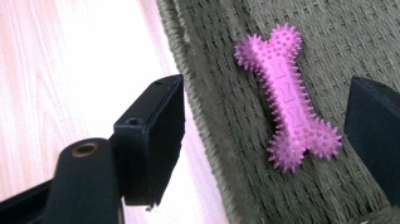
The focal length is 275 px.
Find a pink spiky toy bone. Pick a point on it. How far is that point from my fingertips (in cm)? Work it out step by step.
Where the fingertips would meet: at (260, 88), depth: about 11.2 cm
Pink spiky toy bone: at (287, 98), depth: about 21.9 cm
Ahead = object depth - fingertip depth = 21.9 - 11.2 = 10.7 cm
Right of the fingertips: about 3.0 cm
Down from the fingertips: about 1.4 cm
Straight-line distance = sqrt(ahead^2 + right^2 + down^2) = sqrt(10.7^2 + 3.0^2 + 1.4^2) = 11.2 cm
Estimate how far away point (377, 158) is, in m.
0.08
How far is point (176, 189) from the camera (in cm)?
24.4
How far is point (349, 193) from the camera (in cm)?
22.5
